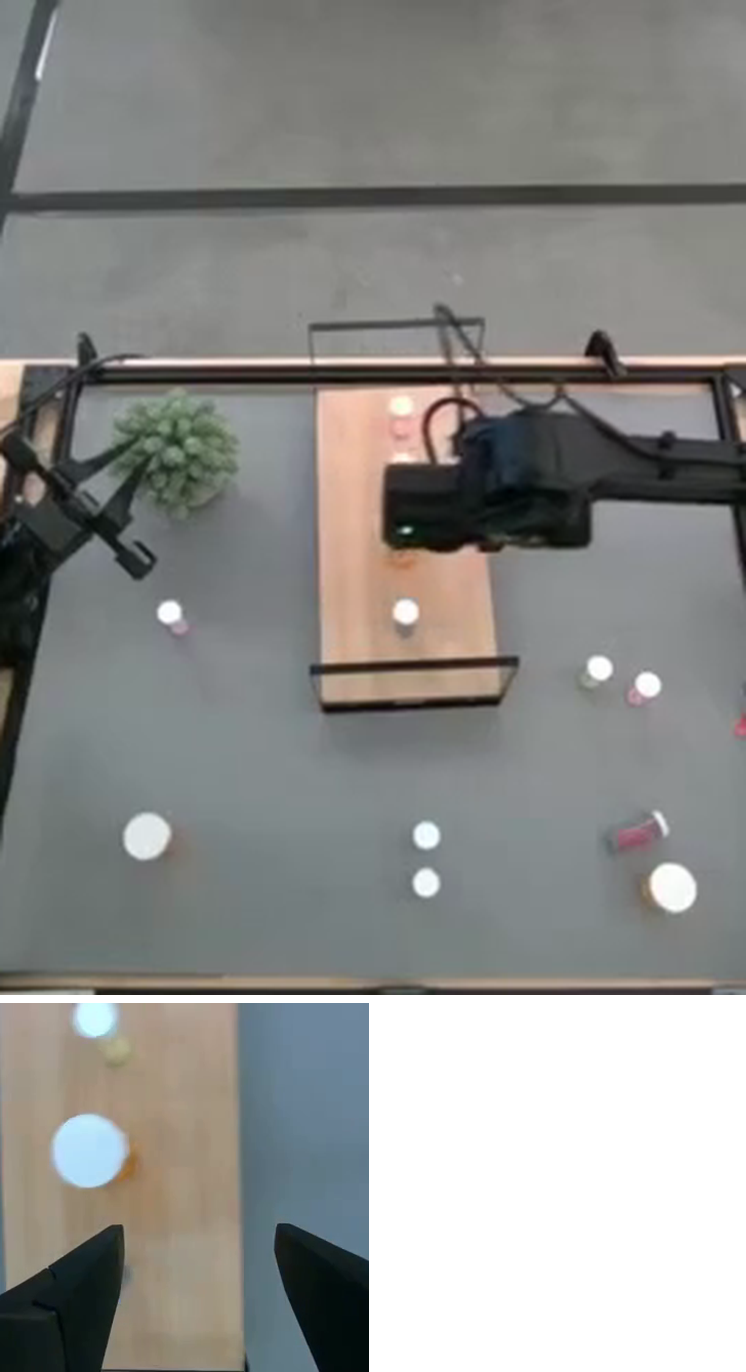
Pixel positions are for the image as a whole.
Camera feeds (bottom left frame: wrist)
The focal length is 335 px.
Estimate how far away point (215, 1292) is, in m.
0.267
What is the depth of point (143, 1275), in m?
0.270
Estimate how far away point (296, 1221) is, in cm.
30.8
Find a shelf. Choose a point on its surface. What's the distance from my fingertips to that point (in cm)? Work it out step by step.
Where the fingertips would meet: at (209, 1245), depth ≈ 10.9 cm
Shelf: at (178, 1209), depth ≈ 26.7 cm
Ahead = object depth − fingertip depth = 26.7 − 10.9 = 15.8 cm
Right of the fingertips ≈ -0.9 cm
Down from the fingertips ≈ -0.2 cm
Total distance = √(ahead² + right² + down²) = √(15.8² + (-0.9)² + (-0.2)²) = 15.8 cm
